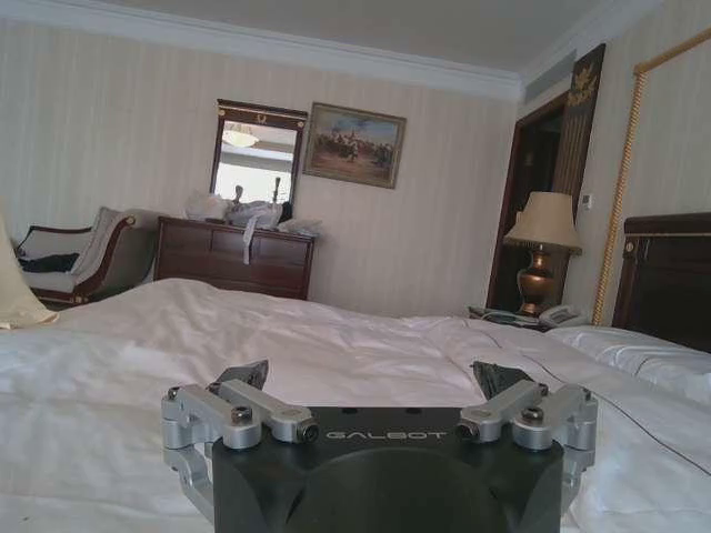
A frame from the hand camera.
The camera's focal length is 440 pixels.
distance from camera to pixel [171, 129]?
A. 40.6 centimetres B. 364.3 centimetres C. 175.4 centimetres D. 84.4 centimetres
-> B
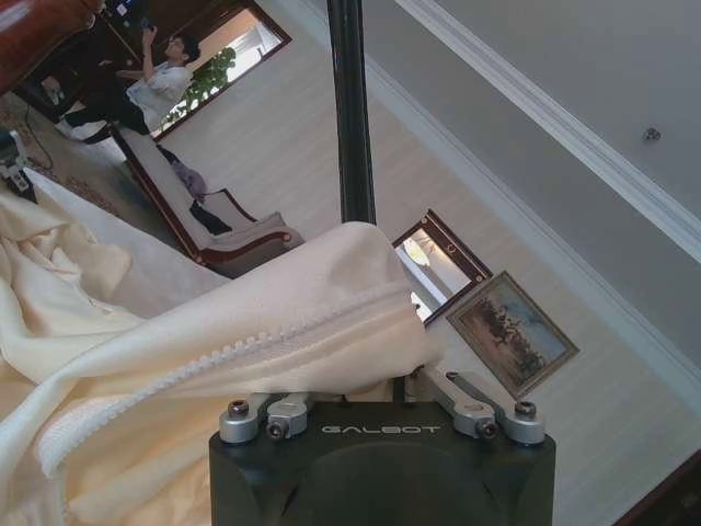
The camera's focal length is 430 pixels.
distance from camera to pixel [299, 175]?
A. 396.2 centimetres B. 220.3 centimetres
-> A
